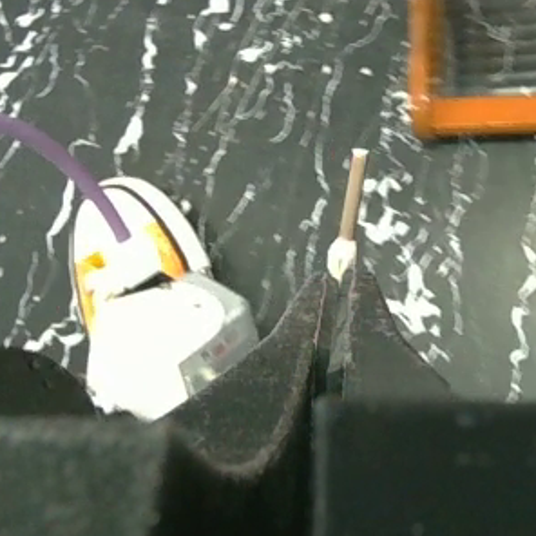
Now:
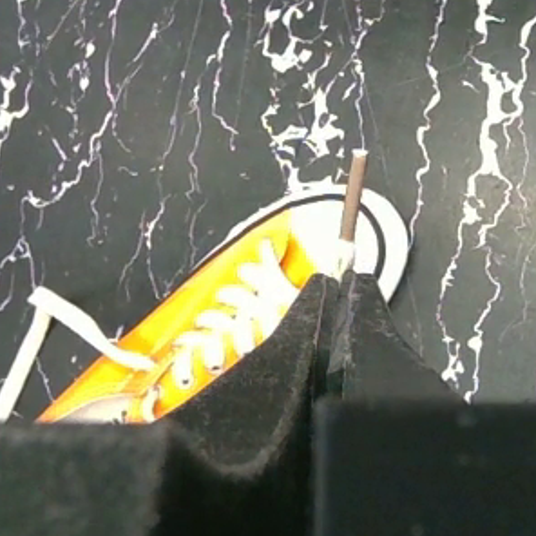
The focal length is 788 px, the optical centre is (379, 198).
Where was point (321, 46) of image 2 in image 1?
[417, 219]
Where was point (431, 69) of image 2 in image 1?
[528, 250]
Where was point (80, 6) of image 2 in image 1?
[177, 162]
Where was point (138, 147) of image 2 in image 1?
hidden
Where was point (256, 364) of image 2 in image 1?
on the gripper
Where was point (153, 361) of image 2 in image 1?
out of view
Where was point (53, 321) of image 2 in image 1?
hidden
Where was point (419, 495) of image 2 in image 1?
on the gripper
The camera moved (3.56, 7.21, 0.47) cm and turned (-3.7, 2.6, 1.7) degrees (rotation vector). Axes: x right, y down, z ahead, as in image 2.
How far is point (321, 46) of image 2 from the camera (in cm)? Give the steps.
Match in image 1: (417, 219)
Lens distortion: small
With the camera's turn undone = (417, 219) rotated by (3.7, -2.6, -1.7) degrees = (381, 167)
Parallax in y = 167 - 46 = 121 px
Pixels from centre = 167 - 198 = -31 px
Depth = (focal length * move down - pixels from centre * move ahead) / parallax = (788 * 7.21 - (-31) * 0.47) / 121 = (5681.48 - (-14.57)) / 121 = 5696.05 / 121 = 47.1 cm
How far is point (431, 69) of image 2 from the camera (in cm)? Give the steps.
Match in image 1: (528, 250)
Lens distortion: small
With the camera's turn undone = (528, 250) rotated by (3.7, -2.6, -1.7) degrees = (492, 195)
Parallax in y = 195 - 69 = 126 px
Pixels from centre = 195 - 198 = -3 px
Depth = (focal length * move down - pixels from centre * move ahead) / parallax = (788 * 7.21 - (-3) * 0.47) / 126 = (5681.48 - (-1.41)) / 126 = 5682.89 / 126 = 45.1 cm
